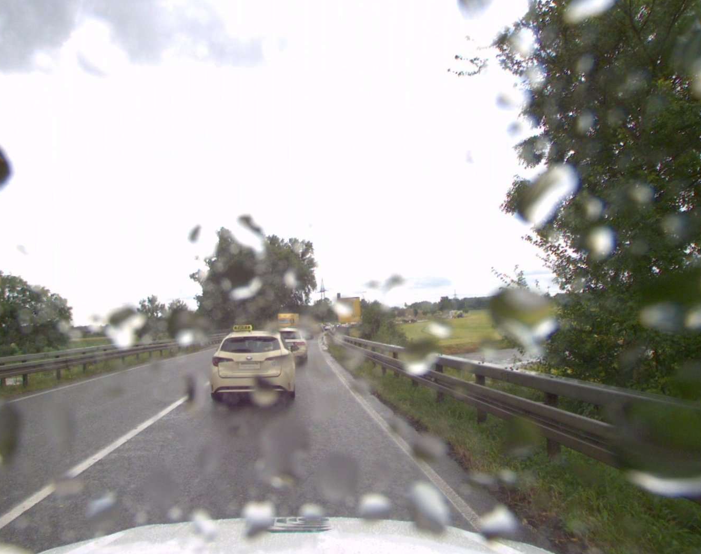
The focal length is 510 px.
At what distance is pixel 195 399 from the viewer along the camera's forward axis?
405 inches

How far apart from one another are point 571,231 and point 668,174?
2.48m

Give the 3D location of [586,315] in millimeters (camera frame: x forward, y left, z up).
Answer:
(8574, -3583, -656)

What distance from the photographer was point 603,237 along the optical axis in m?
7.88

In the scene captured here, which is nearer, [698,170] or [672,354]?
[672,354]

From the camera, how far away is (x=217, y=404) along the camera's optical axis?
9.62m

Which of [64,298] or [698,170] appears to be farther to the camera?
[64,298]

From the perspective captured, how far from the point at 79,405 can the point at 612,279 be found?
9.83 m

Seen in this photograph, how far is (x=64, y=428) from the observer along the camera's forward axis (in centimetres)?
723

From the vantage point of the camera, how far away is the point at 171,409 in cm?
911

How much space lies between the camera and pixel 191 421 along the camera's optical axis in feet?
25.6

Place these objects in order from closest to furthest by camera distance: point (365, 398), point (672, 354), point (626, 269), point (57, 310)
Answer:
1. point (672, 354)
2. point (626, 269)
3. point (365, 398)
4. point (57, 310)

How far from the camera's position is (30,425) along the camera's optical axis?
746cm

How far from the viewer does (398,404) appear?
9.14 metres

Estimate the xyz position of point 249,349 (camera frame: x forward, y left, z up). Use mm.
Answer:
(9708, 2044, -1420)

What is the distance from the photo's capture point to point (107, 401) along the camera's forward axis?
33.2 feet

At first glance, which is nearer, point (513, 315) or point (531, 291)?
point (513, 315)

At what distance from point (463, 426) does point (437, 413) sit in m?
1.02

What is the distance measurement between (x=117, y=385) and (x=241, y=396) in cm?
492

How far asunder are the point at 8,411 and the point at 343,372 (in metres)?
10.2

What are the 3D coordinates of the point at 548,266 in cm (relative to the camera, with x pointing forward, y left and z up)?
(966, -338, 13)

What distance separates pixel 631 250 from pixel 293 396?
618cm

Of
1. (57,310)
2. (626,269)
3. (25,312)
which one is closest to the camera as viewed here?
(626,269)
